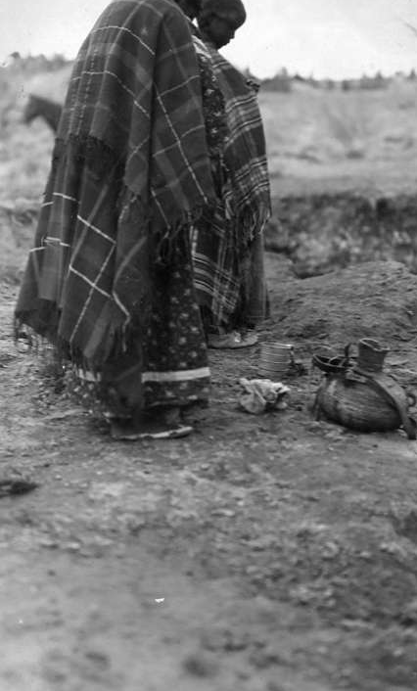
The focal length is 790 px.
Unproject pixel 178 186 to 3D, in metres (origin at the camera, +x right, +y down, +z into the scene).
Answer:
(-0.11, -0.59, 2.92)

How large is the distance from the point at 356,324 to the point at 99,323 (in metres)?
2.43

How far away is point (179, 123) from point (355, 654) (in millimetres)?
1904

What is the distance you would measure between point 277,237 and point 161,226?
4966 mm

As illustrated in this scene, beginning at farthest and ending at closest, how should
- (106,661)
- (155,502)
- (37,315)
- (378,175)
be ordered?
(378,175) → (37,315) → (155,502) → (106,661)

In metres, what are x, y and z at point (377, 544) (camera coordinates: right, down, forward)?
(0.53, 0.62, 2.47)

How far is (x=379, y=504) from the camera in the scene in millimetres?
2653

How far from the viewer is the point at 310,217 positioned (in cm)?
788

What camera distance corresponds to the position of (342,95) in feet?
31.5

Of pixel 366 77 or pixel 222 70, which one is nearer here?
pixel 222 70

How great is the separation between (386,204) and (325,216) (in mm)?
642

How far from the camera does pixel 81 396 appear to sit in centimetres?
326

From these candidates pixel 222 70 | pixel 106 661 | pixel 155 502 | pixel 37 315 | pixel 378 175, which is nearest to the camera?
pixel 106 661

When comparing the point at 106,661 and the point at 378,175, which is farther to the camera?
the point at 378,175

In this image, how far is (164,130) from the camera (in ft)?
9.56

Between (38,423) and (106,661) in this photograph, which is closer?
(106,661)

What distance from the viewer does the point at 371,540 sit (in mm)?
2482

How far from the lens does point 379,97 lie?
956cm

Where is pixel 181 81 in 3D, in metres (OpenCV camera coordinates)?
(-0.10, -0.98, 2.93)

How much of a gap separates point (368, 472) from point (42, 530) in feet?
3.85

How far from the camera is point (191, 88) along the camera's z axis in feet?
9.64

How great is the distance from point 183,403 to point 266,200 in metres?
1.52

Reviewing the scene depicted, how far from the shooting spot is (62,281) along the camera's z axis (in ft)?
10.3
